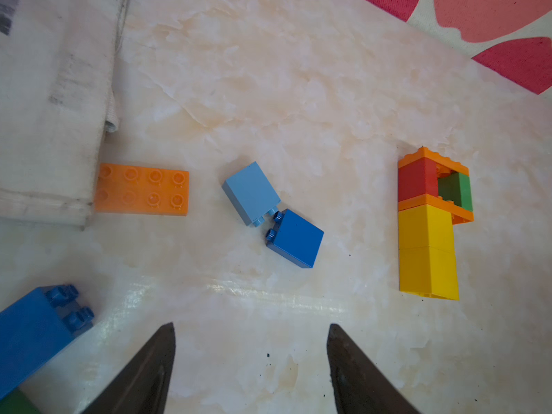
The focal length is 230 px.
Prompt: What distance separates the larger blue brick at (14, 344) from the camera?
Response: Looks like 4.0 inches.

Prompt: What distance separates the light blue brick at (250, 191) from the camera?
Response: Looks like 7.3 inches.

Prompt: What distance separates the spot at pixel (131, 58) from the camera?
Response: Looks like 7.3 inches.

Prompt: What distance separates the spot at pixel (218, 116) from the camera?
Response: Looks like 8.1 inches.

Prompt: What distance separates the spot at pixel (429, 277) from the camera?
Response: Looks like 8.7 inches.

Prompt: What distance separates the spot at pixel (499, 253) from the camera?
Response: Looks like 12.5 inches.

